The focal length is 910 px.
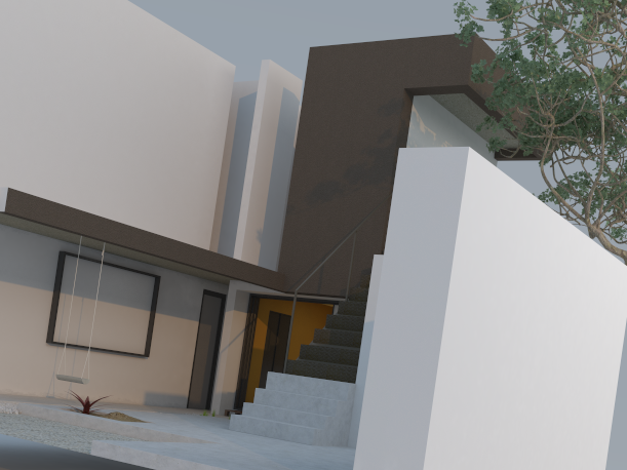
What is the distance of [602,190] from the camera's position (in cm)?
1243

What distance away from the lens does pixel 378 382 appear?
565cm

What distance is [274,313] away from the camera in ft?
51.2

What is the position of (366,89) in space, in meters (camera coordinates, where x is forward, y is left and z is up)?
(13.73, -0.79, 2.09)

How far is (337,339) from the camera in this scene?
11.4 m

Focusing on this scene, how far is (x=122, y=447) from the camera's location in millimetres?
6691

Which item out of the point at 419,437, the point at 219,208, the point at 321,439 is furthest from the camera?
the point at 219,208

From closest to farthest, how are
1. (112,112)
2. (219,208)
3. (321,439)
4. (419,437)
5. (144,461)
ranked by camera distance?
1. (419,437)
2. (144,461)
3. (321,439)
4. (112,112)
5. (219,208)

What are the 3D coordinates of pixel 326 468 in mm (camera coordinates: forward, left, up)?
(7216, -108, -1894)

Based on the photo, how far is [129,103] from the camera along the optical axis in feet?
45.3

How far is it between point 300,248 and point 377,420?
325 inches

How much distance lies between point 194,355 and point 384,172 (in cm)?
458

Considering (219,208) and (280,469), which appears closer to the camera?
(280,469)

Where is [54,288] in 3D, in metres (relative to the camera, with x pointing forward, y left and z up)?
(12.62, 3.57, -0.75)

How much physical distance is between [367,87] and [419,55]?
0.88 m

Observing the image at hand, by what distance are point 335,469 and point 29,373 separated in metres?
6.46

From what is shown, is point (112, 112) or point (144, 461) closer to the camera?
point (144, 461)

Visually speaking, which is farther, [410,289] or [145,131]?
[145,131]

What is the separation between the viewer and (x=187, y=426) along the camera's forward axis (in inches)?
387

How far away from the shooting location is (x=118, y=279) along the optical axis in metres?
13.6

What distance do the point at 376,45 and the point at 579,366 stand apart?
7263 millimetres

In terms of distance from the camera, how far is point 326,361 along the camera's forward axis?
11.1 metres

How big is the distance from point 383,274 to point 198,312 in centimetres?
971
